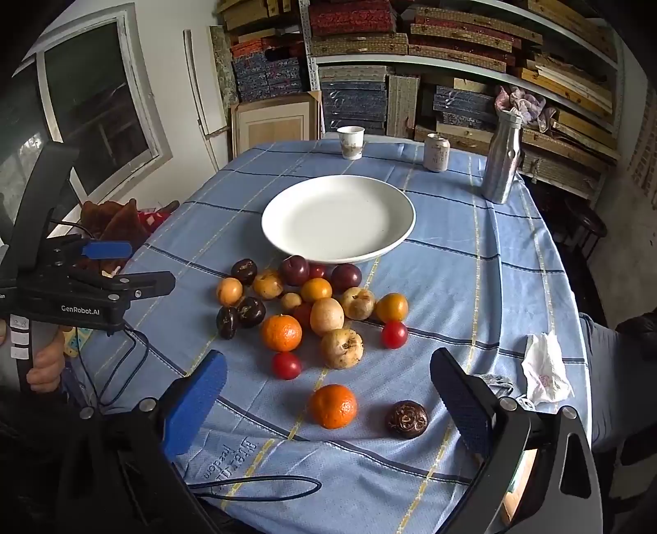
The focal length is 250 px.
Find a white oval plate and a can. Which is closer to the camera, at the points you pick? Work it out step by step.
White oval plate: at (341, 217), depth ≈ 43.9 cm
Can: at (436, 147), depth ≈ 50.8 cm
Compare the depths: 43.9 < 50.8
Closer to the camera: white oval plate
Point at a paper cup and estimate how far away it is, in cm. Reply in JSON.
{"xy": [350, 134], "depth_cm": 57.2}
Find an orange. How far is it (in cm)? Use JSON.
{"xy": [331, 406], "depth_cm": 21.0}
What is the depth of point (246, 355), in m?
0.290
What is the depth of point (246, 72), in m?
1.229
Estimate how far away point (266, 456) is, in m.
0.201
